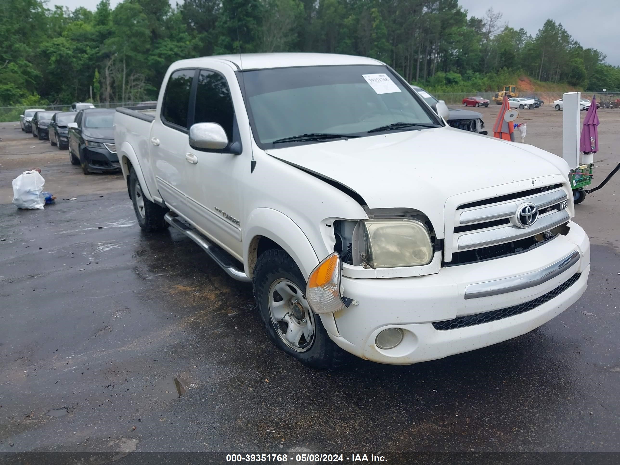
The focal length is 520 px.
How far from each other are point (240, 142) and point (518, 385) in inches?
97.1

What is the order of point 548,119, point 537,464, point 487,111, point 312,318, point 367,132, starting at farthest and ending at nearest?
point 487,111 → point 548,119 → point 367,132 → point 312,318 → point 537,464

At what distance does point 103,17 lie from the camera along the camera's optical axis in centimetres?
7481

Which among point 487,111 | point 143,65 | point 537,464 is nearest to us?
point 537,464

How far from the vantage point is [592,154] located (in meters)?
7.98

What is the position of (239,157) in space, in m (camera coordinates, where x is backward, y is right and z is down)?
(-3.73, -0.51, -0.54)

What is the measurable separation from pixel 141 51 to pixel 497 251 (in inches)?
2735

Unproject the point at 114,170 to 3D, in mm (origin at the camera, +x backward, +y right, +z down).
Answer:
(-13109, -4956, -1567)

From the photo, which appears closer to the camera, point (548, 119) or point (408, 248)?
point (408, 248)

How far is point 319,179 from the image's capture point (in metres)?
2.97

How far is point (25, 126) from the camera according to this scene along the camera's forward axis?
106ft

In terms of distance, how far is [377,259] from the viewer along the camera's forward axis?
275cm

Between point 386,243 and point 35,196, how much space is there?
8.20m

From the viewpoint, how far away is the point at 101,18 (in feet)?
246

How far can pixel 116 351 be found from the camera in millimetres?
3871

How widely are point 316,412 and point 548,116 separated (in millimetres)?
39233

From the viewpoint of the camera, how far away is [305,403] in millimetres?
3107

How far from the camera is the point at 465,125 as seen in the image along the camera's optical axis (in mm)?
11227

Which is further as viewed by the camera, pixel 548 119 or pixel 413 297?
pixel 548 119

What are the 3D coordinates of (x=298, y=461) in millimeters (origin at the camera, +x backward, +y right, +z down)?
(-2660, -59, 1181)

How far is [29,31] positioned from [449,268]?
255 ft

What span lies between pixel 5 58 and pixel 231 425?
69.4 meters

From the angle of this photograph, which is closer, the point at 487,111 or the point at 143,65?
the point at 487,111
